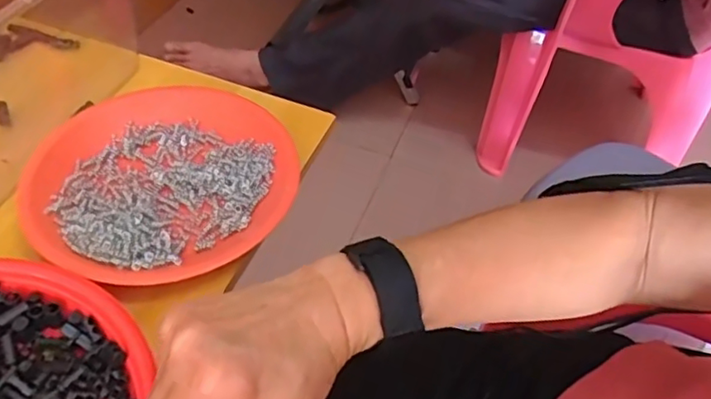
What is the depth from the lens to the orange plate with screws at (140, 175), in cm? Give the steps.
Edges: (18, 186), (298, 186)
Physical size across the view ~ 21.5 cm
Size in pixels = 298 - 18 = 280 px
Focal length ~ 600 px
Distance from the camera = focal length * physical size / size in pixels = 600 * 21.5 / 280 = 46.1 cm
